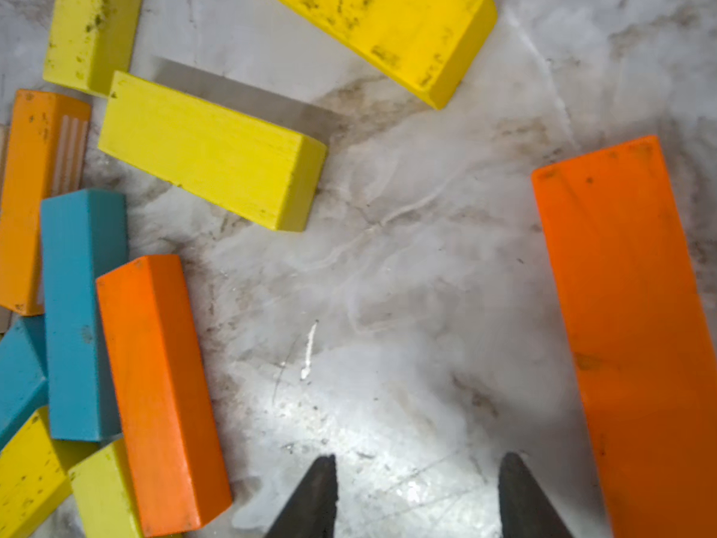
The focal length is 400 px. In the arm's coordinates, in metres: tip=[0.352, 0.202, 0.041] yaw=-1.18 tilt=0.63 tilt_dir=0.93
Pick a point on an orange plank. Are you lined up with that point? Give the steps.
Orange plank: pixel (644, 353)
Spot straight below the gripper: (451, 439)
Offset right in the image ≈ 0.049 m
Offset up in the image ≈ 0.029 m
Image right, in the arm's axes = (cos(yaw), sin(yaw)) = (cos(-1.18), sin(-1.18)) = (0.381, -0.925)
Image up, in the arm's axes = (-sin(yaw), cos(yaw)) = (0.925, 0.381)
Move = offset right × image right + offset up × image up = 0.049 × (0.381, -0.925) + 0.029 × (0.925, 0.381) = (0.045, -0.034) m
Goal = tip + move = (0.352, 0.202) + (0.045, -0.034) = (0.397, 0.168) m
Length of the move = √(0.045² + (-0.034)²) = 0.056 m
Lined up (within 0.02 m)? 0.056 ≥ 0.02, so no
